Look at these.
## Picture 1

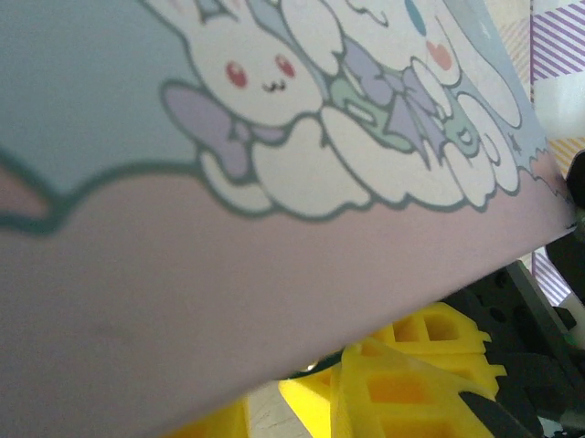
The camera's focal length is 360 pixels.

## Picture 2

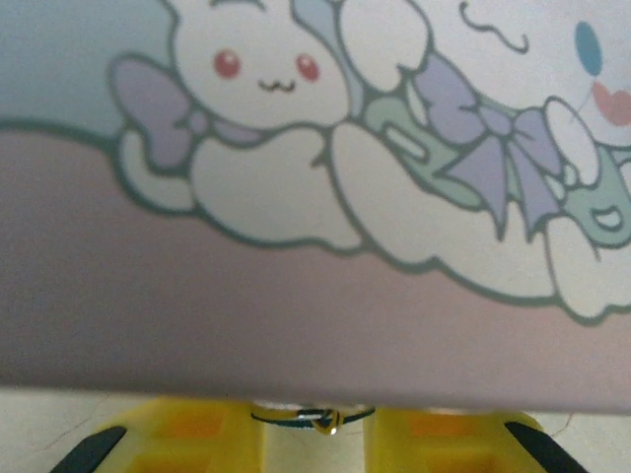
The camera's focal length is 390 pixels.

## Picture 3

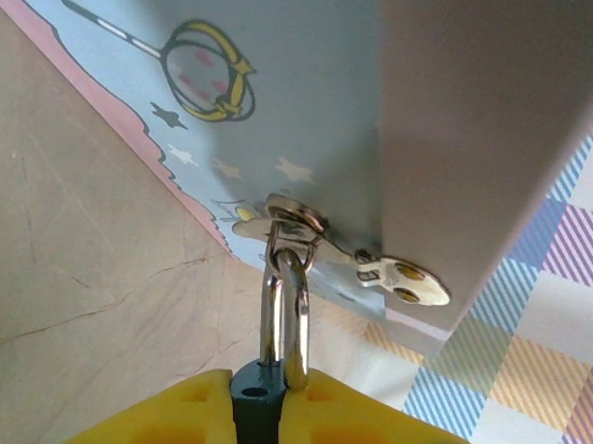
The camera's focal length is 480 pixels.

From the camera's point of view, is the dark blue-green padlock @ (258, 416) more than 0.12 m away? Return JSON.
{"value": false}
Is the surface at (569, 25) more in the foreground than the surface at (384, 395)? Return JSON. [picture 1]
{"value": false}
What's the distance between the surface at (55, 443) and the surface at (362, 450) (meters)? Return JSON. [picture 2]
{"value_m": 0.061}
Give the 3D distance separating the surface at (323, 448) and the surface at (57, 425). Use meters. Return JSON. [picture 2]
{"value_m": 0.061}
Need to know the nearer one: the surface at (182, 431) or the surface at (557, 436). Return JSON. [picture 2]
{"value": "surface at (182, 431)"}
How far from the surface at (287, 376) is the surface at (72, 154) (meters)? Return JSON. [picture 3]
{"value_m": 0.057}
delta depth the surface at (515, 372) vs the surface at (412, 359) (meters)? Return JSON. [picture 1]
{"value_m": 0.033}
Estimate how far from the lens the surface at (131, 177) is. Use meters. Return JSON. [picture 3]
{"value_m": 0.105}
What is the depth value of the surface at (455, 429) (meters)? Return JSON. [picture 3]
{"value_m": 0.643}
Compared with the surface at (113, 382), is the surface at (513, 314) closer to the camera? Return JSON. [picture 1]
{"value": false}
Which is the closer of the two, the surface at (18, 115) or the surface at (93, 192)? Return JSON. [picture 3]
{"value": "surface at (18, 115)"}
